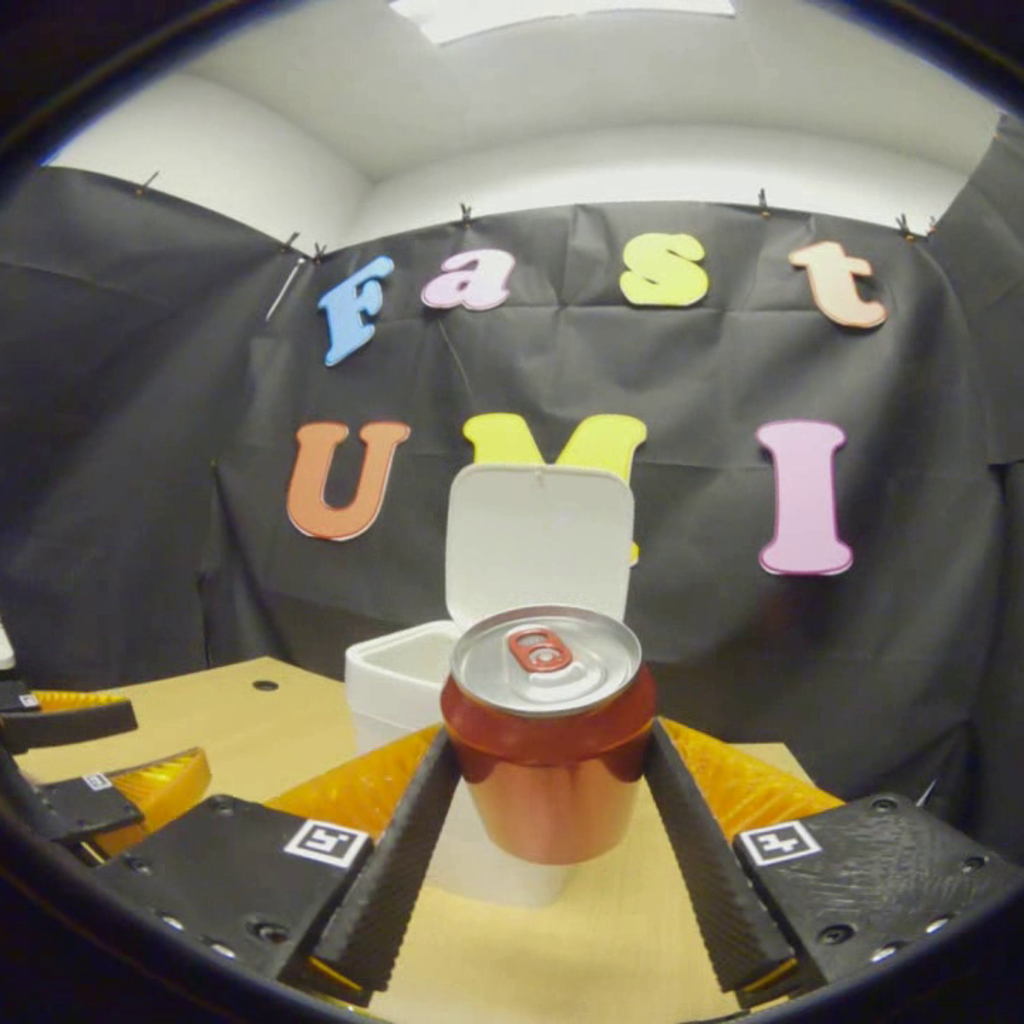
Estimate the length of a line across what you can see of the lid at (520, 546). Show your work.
True span ≈ 19.0 cm
Opposite edges: (445, 546), (632, 546)
Span in pixels = 632 - 445 = 187 px
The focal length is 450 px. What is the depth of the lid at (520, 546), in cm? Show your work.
Depth = focal length * true span / span in pixels = 450 * 19.0 / 187 = 45.7 cm
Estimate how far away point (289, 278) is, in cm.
103.0
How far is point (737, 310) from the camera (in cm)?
75.9
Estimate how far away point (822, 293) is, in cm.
68.2
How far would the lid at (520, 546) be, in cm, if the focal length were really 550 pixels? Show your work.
Depth = focal length * true span / span in pixels = 550 * 19.0 / 187 = 55.9 cm
